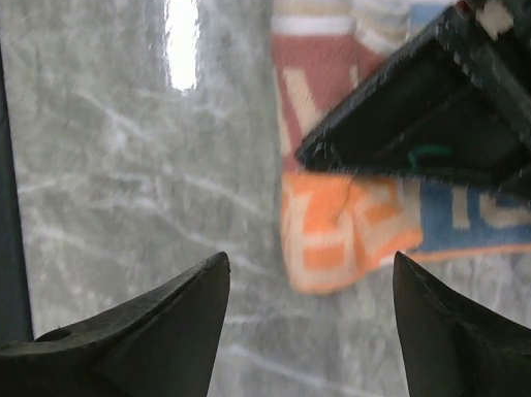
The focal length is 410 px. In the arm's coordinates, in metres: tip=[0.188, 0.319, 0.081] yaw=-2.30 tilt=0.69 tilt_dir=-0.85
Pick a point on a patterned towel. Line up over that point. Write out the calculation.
Patterned towel: pixel (346, 224)
Going straight down, the gripper lands at: (304, 240)
Error right in the image ≈ 0.020 m
Error up in the image ≈ 0.006 m
Image right, in the arm's axes = (cos(yaw), sin(yaw)) = (cos(-2.30), sin(-2.30)) = (-0.666, -0.746)
Image up, in the arm's axes = (-sin(yaw), cos(yaw)) = (0.746, -0.666)
Move = error right × image right + error up × image up = 0.020 × (-0.666, -0.746) + 0.006 × (0.746, -0.666) = (-0.009, -0.019) m
Goal = tip + move = (0.188, 0.319) + (-0.009, -0.019) = (0.179, 0.300) m
Distance to move = √((-0.009)² + (-0.019)²) = 0.021 m
Already lined up (within 0.02 m)? 0.021 ≥ 0.02, so no
